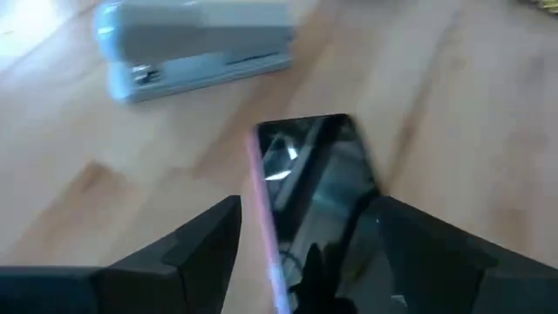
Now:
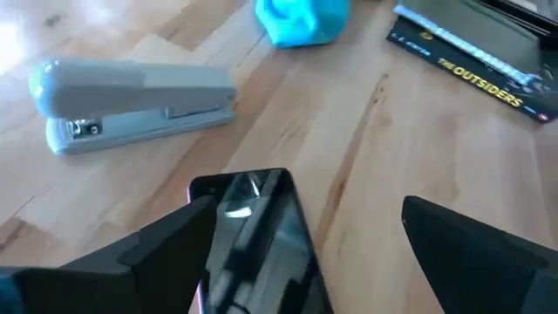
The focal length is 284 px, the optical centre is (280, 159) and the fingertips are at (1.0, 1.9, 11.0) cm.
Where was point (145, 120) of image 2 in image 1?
[204, 66]
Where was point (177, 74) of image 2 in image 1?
[237, 12]
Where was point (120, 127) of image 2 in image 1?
[180, 73]
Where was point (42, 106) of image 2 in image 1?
[107, 49]
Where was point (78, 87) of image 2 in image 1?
[142, 27]
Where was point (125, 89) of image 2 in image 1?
[187, 28]
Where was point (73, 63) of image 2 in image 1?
[133, 3]
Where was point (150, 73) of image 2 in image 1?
[211, 11]
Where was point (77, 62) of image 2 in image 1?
[138, 1]
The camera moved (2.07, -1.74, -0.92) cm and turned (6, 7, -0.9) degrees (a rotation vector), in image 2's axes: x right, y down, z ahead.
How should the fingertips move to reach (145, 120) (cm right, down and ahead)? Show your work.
In image 1: (204, 66)
Lens distortion: small
With the camera's turn undone = (204, 66) rotated by (-6, -7, 0.9) degrees = (169, 93)
Disparity in y = 93 - 120 = -27 px
Pixels from centre = 93 - 159 = -66 px
Depth = (focal length × move down - pixels from centre × move ahead) / disparity = (284 × (-1.74) - (-66) × (-0.92)) / (-27) = (-494.16 - 60.72) / (-27) = -554.88 / (-27) = 20.6 cm
Right of the camera = (x - centre x) × depth / focal length = (145 - 280) × 20.6 / 284 = -9.8 cm
Down from the camera = (y - centre y) × depth / focal length = (120 - 159) × 20.6 / 284 = -2.8 cm
From the fingertips = (right, down, depth) - fingertips = (-9.8, -2.8, 20.6) - (1.0, 1.9, 11.0) = (-10.8, -4.7, 9.6) cm
Would the fingertips close on that exact spot? no
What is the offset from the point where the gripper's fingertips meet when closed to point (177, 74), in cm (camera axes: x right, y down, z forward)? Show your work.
In image 1: (237, 12)
Lens distortion: small
With the camera's turn undone = (237, 12) rotated by (-6, -7, 0.9) degrees = (206, 44)
Disparity in y = 44 - 74 = -30 px
Pixels from centre = 44 - 159 = -115 px
Depth = (focal length × move down - pixels from centre × move ahead) / disparity = (284 × (-1.74) - (-115) × (-0.92)) / (-30) = (-494.16 - 105.8) / (-30) = -599.96 / (-30) = 20.0 cm
Right of the camera = (x - centre x) × depth / focal length = (177 - 280) × 20.0 / 284 = -7.3 cm
Down from the camera = (y - centre y) × depth / focal length = (74 - 159) × 20.0 / 284 = -6.0 cm
From the fingertips = (right, down, depth) - fingertips = (-7.3, -6.0, 20.0) - (1.0, 1.9, 11.0) = (-8.3, -7.9, 9.0) cm
Would the fingertips close on that exact spot? no
